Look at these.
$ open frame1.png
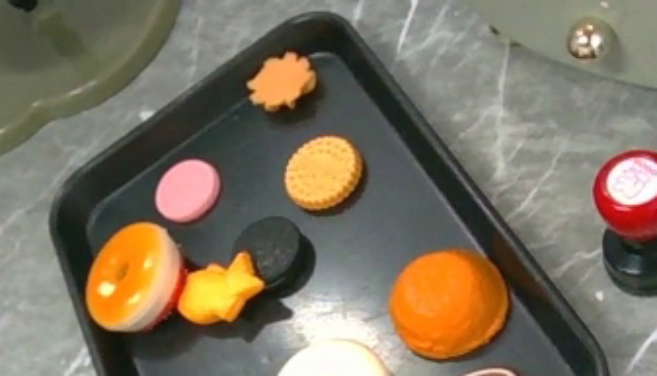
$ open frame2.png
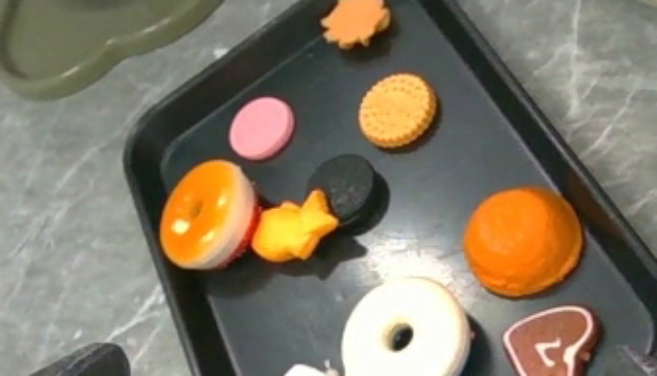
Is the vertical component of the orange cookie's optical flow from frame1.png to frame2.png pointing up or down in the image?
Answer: Up
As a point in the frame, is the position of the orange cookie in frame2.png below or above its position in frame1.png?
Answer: Above
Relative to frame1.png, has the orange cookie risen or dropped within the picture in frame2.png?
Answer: Risen
